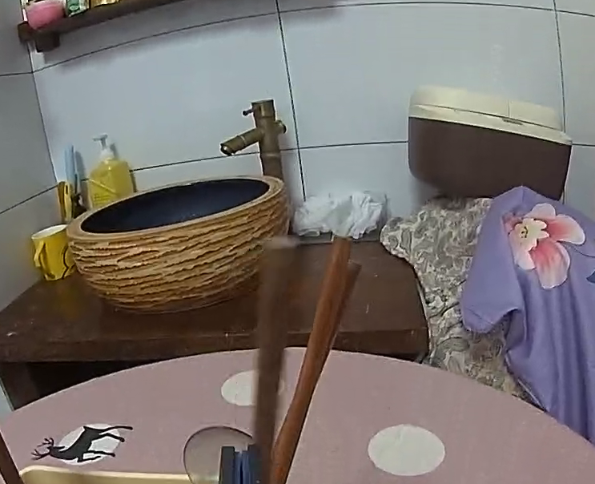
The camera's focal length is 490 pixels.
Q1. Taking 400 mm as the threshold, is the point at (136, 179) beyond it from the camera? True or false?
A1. true

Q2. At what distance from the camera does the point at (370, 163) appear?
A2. 1031 mm

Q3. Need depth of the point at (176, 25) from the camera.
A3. 969 mm

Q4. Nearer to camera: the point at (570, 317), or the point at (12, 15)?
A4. the point at (570, 317)

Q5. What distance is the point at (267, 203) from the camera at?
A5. 751 mm

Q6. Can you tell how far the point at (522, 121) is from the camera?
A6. 768 mm

